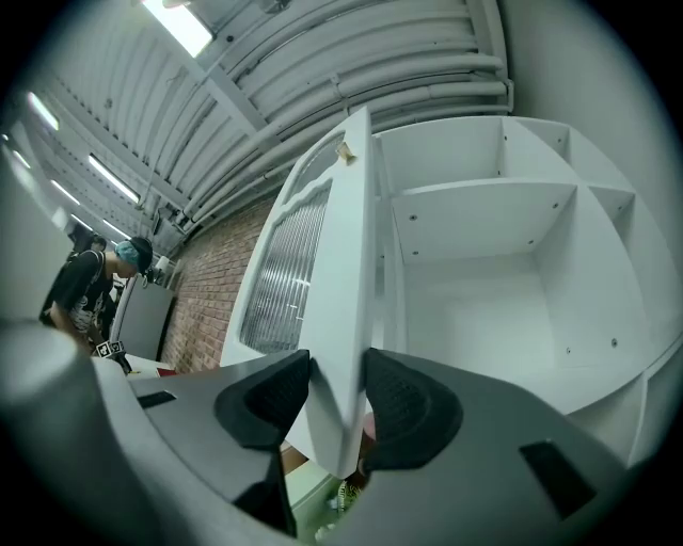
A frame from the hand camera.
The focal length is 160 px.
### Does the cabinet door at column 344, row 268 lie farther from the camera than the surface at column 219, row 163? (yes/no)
no

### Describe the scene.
A gripper with black fingertips is at the edge of an open white door with a ribbed glass panel, next to empty white shelves. On the left, a person in a dark T-shirt is leaning forward near a brick wall. Pipes and long lights run along the white ceiling.

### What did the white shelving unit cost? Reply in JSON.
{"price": null, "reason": "The photo can't show what the shelving unit cost."}

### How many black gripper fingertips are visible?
Two

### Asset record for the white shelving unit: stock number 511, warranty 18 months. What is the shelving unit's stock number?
511

